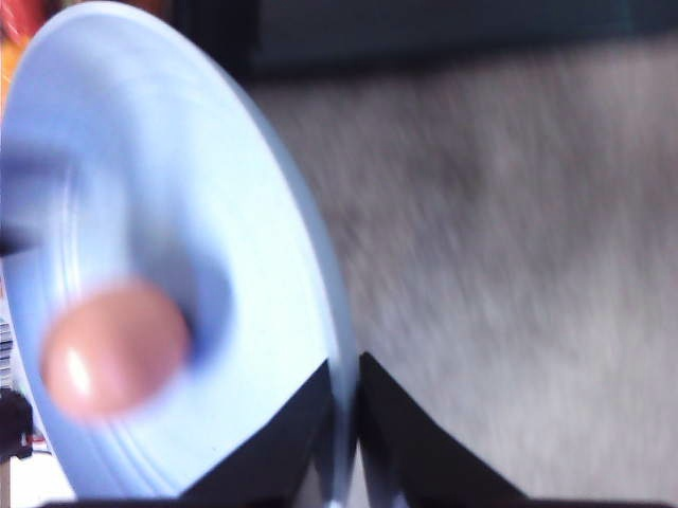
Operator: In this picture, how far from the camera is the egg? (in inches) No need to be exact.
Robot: approximately 6 inches
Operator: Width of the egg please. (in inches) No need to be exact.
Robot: approximately 2 inches
